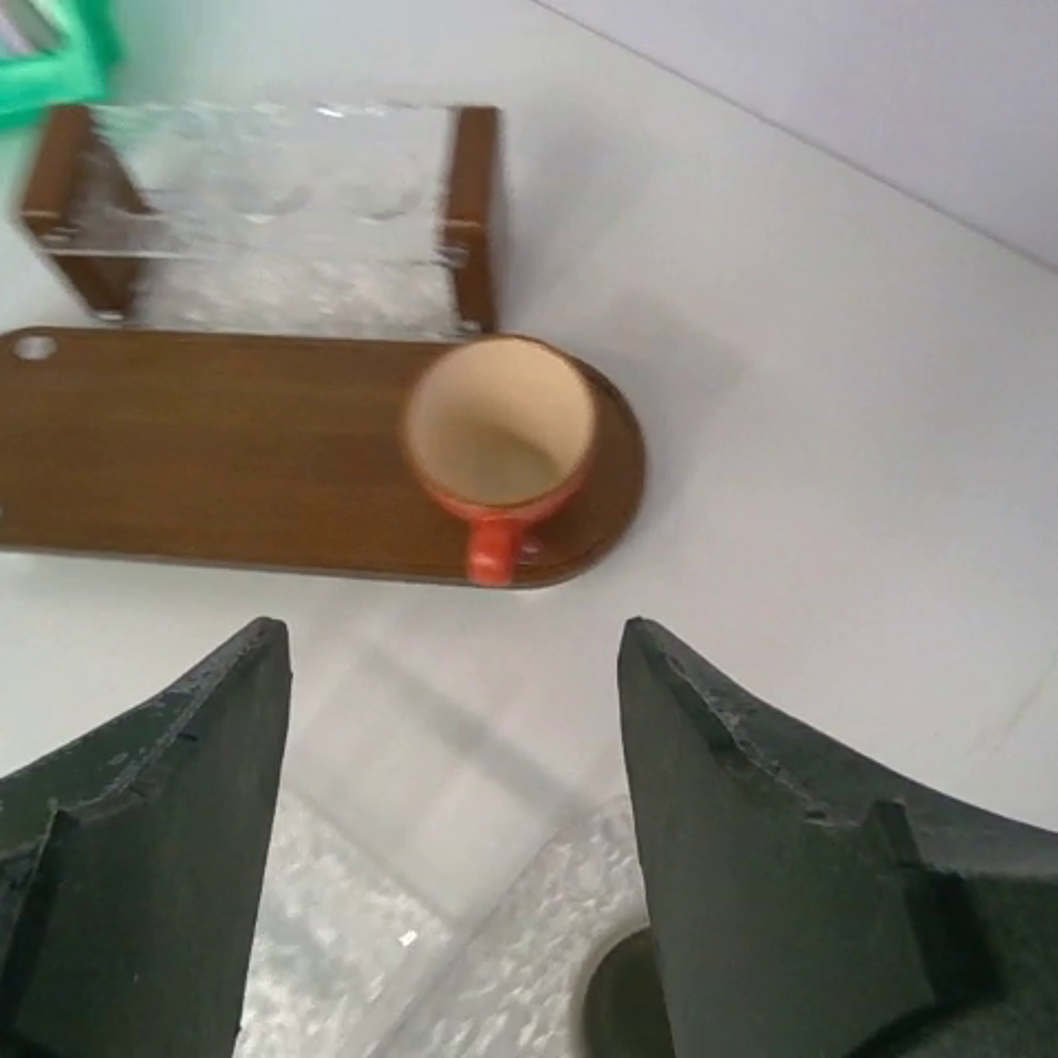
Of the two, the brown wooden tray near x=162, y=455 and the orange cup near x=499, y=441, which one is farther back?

the brown wooden tray

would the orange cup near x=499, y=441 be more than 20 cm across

no

